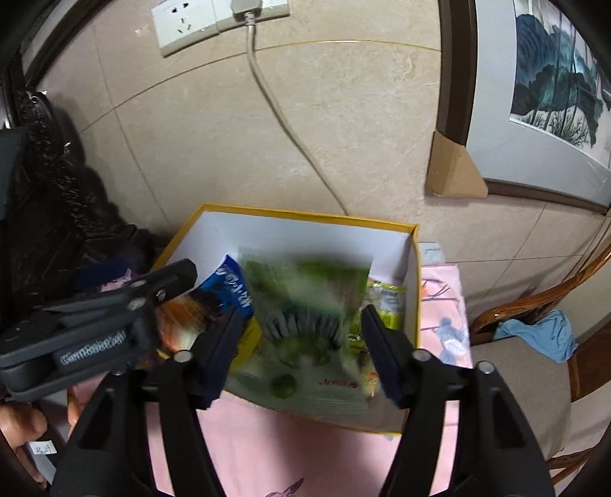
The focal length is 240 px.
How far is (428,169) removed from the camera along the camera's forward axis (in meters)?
0.299

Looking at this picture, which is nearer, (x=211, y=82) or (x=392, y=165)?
(x=211, y=82)

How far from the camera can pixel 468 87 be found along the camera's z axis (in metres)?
0.162

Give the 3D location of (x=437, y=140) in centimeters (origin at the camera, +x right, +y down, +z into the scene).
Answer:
(17.6, -14.4, 24.8)

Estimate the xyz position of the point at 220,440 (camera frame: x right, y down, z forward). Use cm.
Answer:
(-10.9, 25.0, 22.0)

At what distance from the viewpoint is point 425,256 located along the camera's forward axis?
14.98 inches

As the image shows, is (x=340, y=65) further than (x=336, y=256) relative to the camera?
No

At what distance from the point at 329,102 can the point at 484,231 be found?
0.383m

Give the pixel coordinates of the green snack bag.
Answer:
(306, 306)

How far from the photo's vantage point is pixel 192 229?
34.1cm

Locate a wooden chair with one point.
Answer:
(531, 382)

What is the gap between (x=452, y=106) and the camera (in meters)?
0.192

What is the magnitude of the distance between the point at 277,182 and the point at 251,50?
0.200 m

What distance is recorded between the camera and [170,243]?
1.007 ft

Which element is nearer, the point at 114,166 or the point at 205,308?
the point at 205,308

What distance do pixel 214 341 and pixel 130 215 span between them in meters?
0.497

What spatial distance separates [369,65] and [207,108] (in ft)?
0.703

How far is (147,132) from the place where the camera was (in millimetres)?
278

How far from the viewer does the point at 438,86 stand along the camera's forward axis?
0.669 ft
